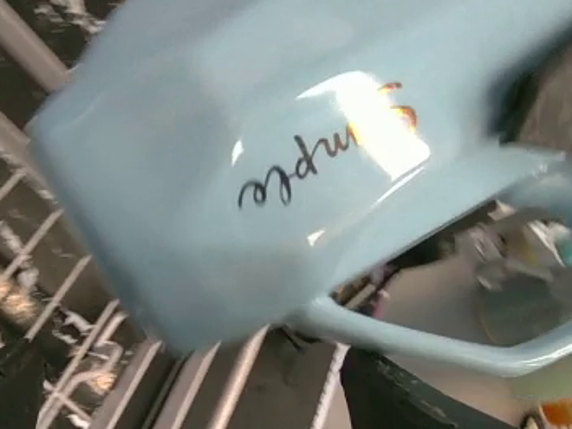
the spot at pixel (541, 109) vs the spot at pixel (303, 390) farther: spot at pixel (303, 390)
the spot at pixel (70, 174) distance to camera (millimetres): 103
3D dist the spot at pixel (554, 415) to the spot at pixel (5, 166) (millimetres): 723
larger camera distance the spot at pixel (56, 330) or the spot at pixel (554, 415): spot at pixel (554, 415)
